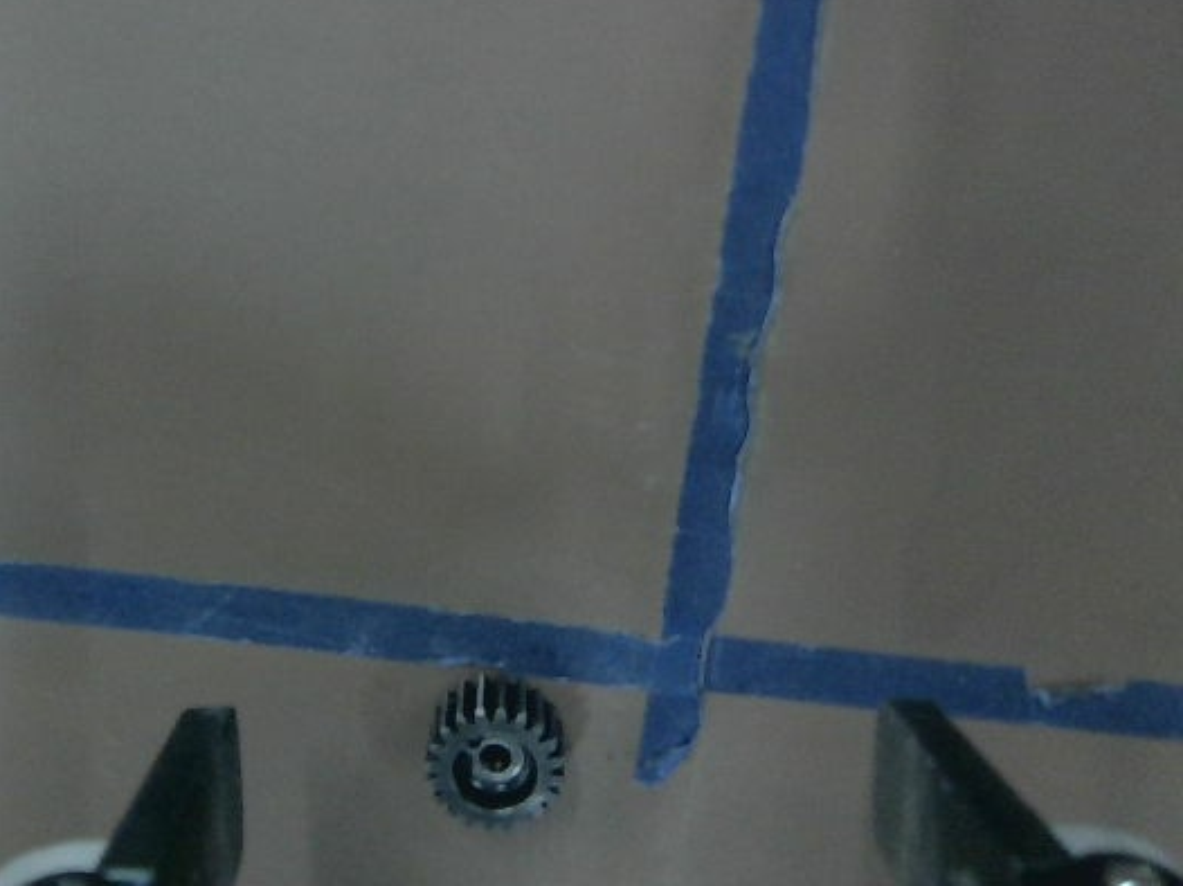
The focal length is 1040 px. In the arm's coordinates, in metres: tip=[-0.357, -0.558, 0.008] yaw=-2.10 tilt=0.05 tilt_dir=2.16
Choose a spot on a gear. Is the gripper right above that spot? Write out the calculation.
Gear: pixel (495, 745)
Going straight down, the gripper lands at: (547, 699)
Error right in the image ≈ -0.008 m
Error up in the image ≈ -0.007 m
Image right, in the arm's axes = (cos(yaw), sin(yaw)) = (cos(-2.10), sin(-2.10)) = (-0.505, -0.863)
Image up, in the arm's axes = (-sin(yaw), cos(yaw)) = (0.863, -0.505)
Move = error right × image right + error up × image up = -0.008 × (-0.505, -0.863) + (-0.007) × (0.863, -0.505) = (-0.002, 0.010) m
Goal = tip + move = (-0.357, -0.558) + (-0.002, 0.010) = (-0.359, -0.548) m
Distance to move = √((-0.002)² + 0.010²) = 0.010 m
Lined up (within 0.02 m)? 0.010 < 0.02, so yes
